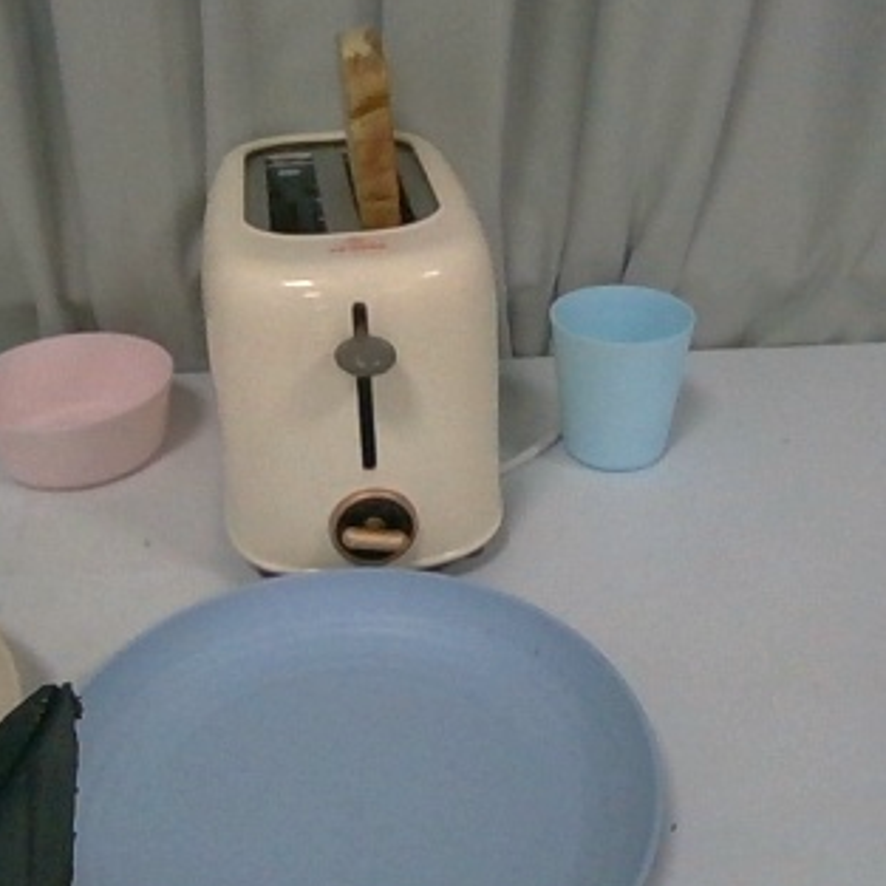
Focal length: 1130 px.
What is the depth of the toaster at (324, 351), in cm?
48.6
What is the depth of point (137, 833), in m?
0.405
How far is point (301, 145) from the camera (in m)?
0.609
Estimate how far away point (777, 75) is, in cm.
62.2
